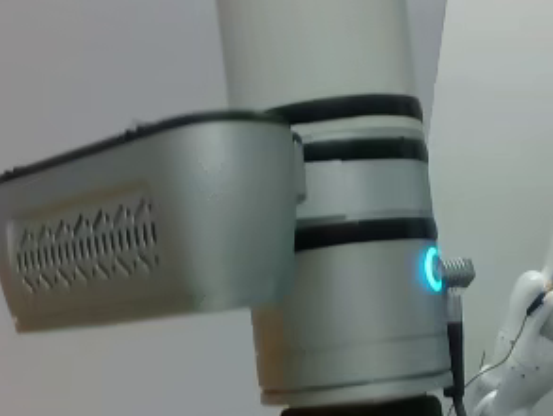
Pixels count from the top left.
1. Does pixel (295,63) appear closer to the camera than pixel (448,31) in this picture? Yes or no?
yes
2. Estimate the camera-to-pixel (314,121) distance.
35.0 cm
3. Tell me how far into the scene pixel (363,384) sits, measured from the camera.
33.6 cm
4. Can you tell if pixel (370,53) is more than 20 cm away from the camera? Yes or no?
yes
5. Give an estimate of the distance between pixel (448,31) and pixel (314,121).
227.9 cm
